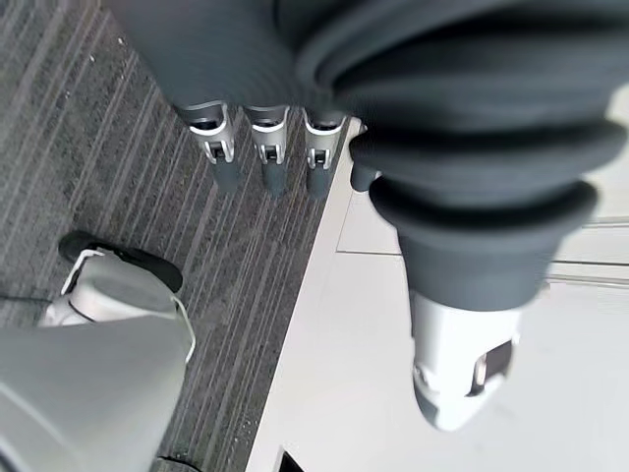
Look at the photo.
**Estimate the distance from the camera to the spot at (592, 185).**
The spot at (592, 185) sits about 4.6 cm away.

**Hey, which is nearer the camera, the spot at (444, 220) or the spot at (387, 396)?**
I'd say the spot at (444, 220).

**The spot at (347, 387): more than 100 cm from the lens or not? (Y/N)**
N

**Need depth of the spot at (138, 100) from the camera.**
Close to 53.9 cm.

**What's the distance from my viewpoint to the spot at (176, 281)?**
I'd estimate 57.5 cm.

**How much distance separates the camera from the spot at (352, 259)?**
The camera is 63.0 cm from the spot at (352, 259).

